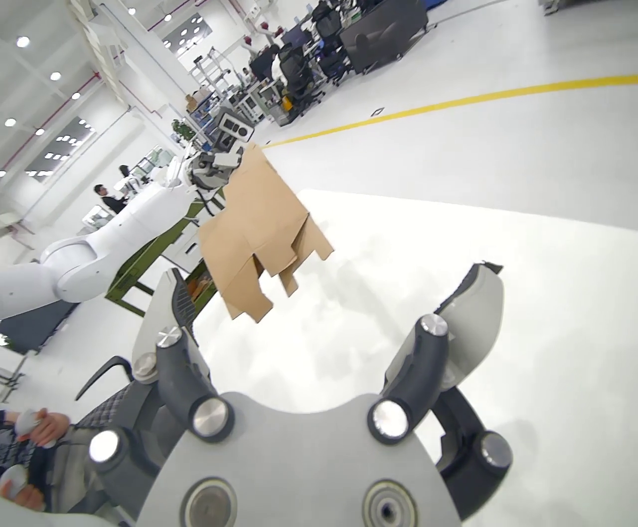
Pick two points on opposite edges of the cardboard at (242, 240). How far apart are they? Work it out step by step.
Physical size ~ 15.3 cm
Edge pixels: (207, 268), (298, 199)
Size in the image = sqrt((298 - 207)**2 + (268 - 199)**2) = 114 px
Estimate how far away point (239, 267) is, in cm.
29.7
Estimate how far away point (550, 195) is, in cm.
91.6
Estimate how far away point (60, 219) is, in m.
3.95
